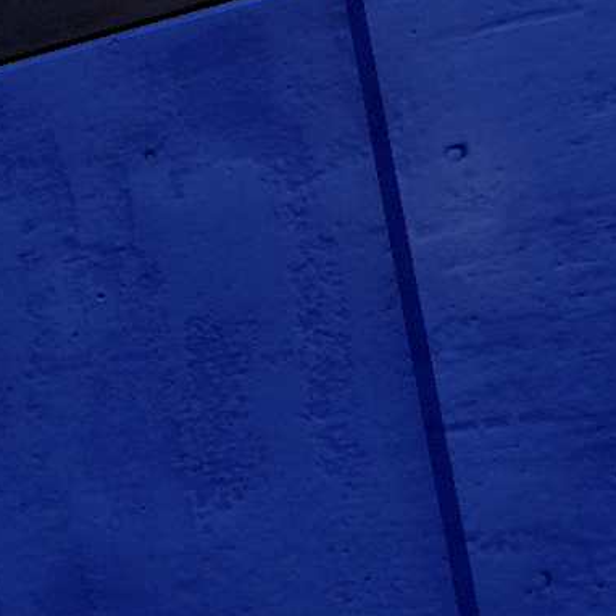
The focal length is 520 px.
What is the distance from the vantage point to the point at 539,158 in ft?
3.91

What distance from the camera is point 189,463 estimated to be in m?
1.96

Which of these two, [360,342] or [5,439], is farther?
[5,439]

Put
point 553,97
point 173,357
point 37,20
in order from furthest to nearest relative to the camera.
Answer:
point 37,20 > point 173,357 > point 553,97

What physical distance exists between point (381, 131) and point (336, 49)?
2.36 feet

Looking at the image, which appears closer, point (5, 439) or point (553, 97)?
point (553, 97)

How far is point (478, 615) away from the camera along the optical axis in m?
1.24

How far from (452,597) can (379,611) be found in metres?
0.25

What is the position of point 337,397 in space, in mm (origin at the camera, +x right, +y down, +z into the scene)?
(111, 305, 1823)

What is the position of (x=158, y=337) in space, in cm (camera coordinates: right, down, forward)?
(-55, 10, 199)

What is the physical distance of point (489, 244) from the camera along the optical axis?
1.22 metres

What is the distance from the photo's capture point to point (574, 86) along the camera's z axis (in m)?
1.17

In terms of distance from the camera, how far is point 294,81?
1862mm

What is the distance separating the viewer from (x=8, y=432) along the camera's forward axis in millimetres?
2143

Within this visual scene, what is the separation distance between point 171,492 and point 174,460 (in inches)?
4.5

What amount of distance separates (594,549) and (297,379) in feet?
3.34

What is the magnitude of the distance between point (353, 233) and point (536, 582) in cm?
115

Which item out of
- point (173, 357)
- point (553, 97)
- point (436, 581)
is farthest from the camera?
point (173, 357)

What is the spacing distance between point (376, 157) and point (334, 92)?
24.8 inches

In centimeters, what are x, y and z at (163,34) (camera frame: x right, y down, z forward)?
(-56, -107, 199)

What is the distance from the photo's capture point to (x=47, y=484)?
82.6 inches

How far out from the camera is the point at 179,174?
197 centimetres
